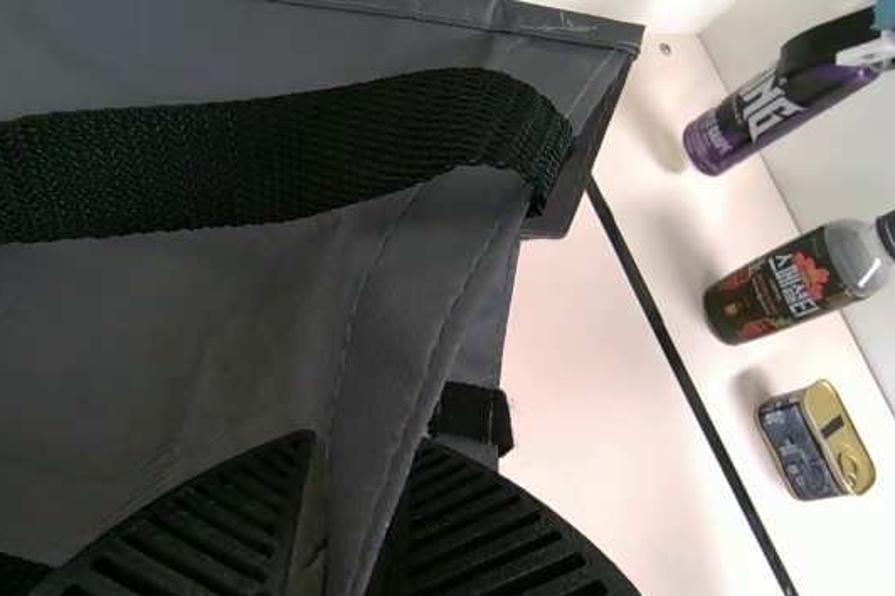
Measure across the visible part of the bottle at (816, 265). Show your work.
Physical size ≈ 6.2 cm
Edges: (805, 236), (833, 310)
Size in pixels = sqrt((833 - 805)^2 + (310 - 236)^2) = 79 px
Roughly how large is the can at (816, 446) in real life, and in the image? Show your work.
Physical size ≈ 9.3 cm
Edges: (790, 394), (841, 496)
Size in pixels = sqrt((841 - 790)^2 + (496 - 394)^2) = 114 px
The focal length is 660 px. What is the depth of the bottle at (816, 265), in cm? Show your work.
Depth = focal length * physical size / size in pixels = 660 * 6.2 / 79 = 51.8 cm
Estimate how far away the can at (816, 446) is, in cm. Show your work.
Depth = focal length * physical size / size in pixels = 660 * 9.3 / 114 = 53.8 cm
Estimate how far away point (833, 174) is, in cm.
67.7
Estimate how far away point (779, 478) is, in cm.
57.3
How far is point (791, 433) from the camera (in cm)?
56.0
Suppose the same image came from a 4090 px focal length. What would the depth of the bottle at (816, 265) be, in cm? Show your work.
Depth = focal length * physical size / size in pixels = 4090 * 6.2 / 79 = 321.0 cm
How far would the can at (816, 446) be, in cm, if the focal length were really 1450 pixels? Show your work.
Depth = focal length * physical size / size in pixels = 1450 * 9.3 / 114 = 118.3 cm
